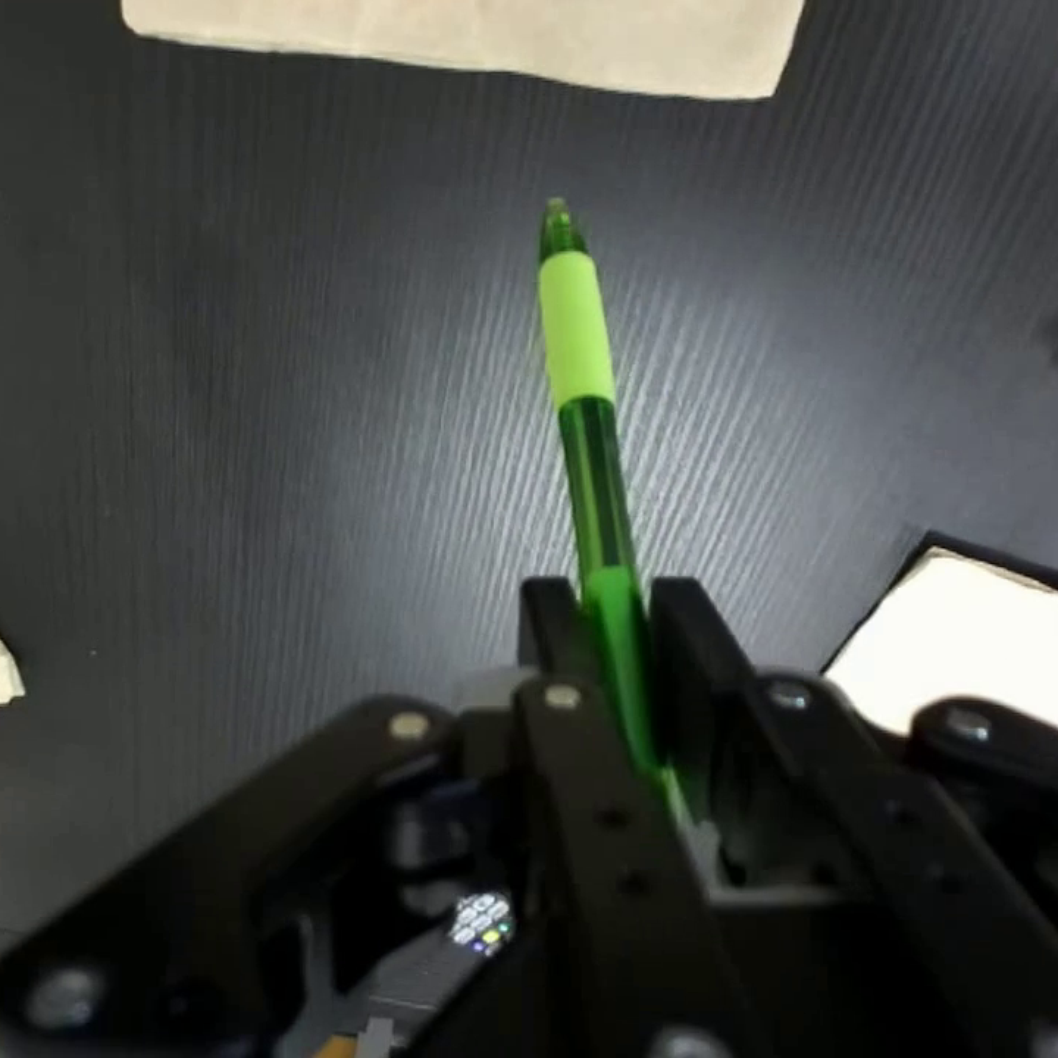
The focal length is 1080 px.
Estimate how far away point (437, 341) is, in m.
0.325
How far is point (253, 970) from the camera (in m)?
0.087
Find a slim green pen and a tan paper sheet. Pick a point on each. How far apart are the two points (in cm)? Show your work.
Slim green pen: at (570, 281), depth ≈ 18.9 cm
Tan paper sheet: at (701, 49), depth ≈ 26.4 cm
Offset across the image ≈ 8.6 cm
Depth offset = 26.4 − 18.9 = 7.5 cm
Distance = √(offset across the image² + depth offset²) = √(8.6² + 7.5²) = 11.4 cm
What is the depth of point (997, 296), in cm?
29.8
